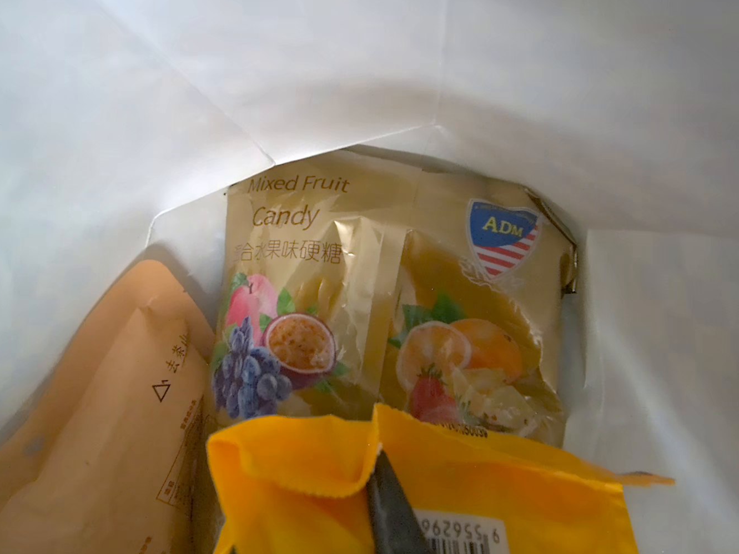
How far does pixel column 174, row 540 lie from the point of view of this shot? Tell me briefly.
=> That's 17.5cm.
How far does pixel column 38, row 537 lie from the point of view of this shot? Tell me briefly.
=> That's 14.2cm.
How far does pixel column 364, row 331 lie from the point of view of this shot? Tell me briefly.
=> That's 16.9cm.
How far does pixel column 647, row 359 lie from the point of view of this shot? Tell me briefly.
=> That's 14.1cm.
How far does pixel column 656, row 498 lie from the point of view of this shot? Tell me briefly.
=> That's 13.8cm.
How far does pixel column 244, row 492 lie from the point of view of this shot? Tell me briefly.
=> That's 6.8cm.
Tell me the distance from the viewpoint to pixel column 581, row 299. Tell me briefly.
=> Around 17.5cm.
